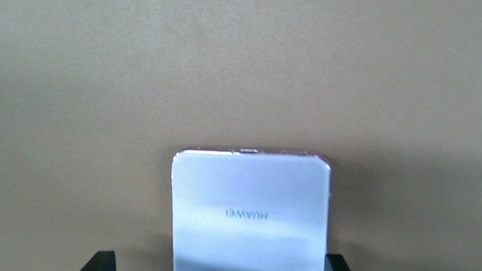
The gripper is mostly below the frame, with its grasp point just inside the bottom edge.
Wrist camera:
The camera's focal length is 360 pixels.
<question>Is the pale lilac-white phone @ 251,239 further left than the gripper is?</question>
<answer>no</answer>
